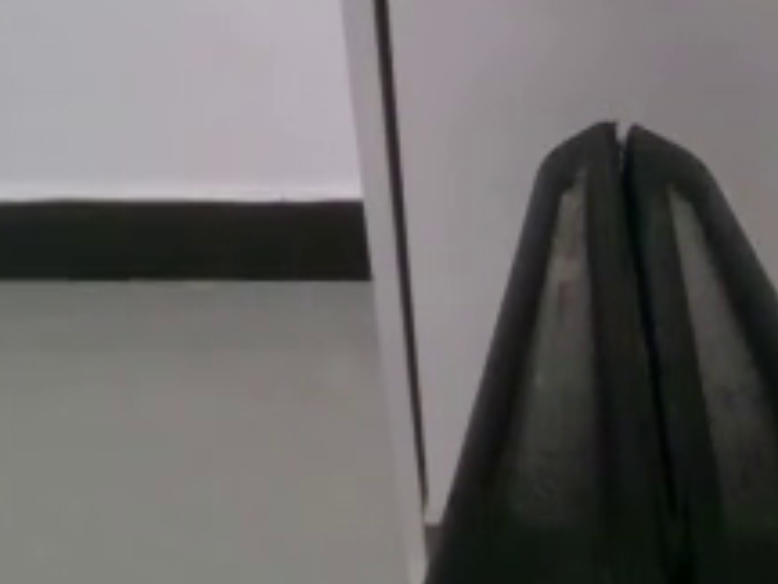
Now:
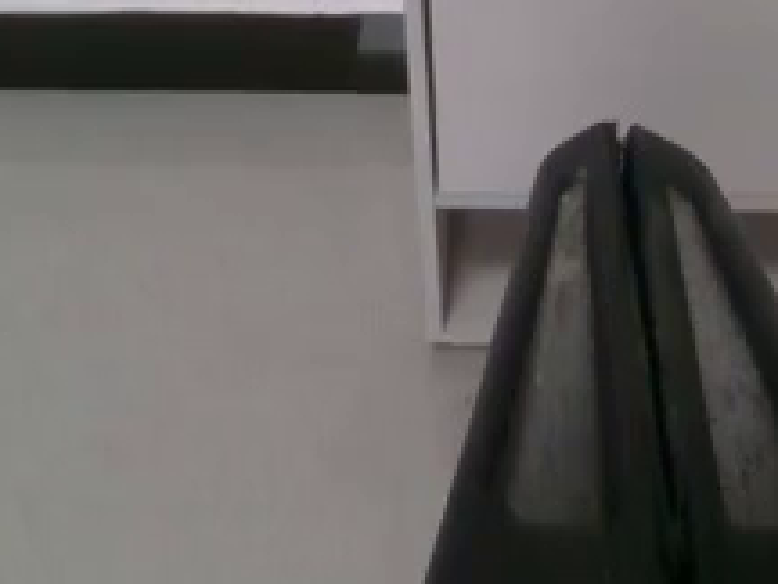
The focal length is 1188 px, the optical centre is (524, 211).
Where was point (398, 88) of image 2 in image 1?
[376, 281]
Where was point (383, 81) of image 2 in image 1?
[359, 274]
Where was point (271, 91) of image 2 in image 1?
[227, 285]
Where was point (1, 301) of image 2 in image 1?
out of view
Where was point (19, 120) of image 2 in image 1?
out of view
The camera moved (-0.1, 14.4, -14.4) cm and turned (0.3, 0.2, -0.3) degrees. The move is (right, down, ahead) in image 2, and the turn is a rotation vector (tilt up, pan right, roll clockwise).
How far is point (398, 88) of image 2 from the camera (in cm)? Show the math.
Same point in image 1: (376, 281)
Lens distortion: small
Without the rotation = (376, 281) rotated by (-0.3, -0.2, 0.3) degrees = (371, 286)
Disparity in y = 286 - 88 = 198 px
Pixels from centre = 286 - 211 = 75 px
Depth = (focal length * move down - pixels from centre * move ahead) / disparity = (1188 * 14.4 - 75 * (-14.4)) / 198 = (17107.2 - (-1080)) / 198 = 18187.2 / 198 = 91.9 cm
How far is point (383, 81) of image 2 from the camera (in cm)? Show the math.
Same point in image 1: (359, 274)
Lens distortion: small
Without the rotation = (359, 274) rotated by (-0.3, -0.2, 0.3) degrees = (354, 279)
Disparity in y = 279 - 81 = 198 px
Pixels from centre = 279 - 211 = 68 px
Depth = (focal length * move down - pixels from centre * move ahead) / disparity = (1188 * 14.4 - 68 * (-14.4)) / 198 = (17107.2 - (-979.2)) / 198 = 18086.4 / 198 = 91.3 cm
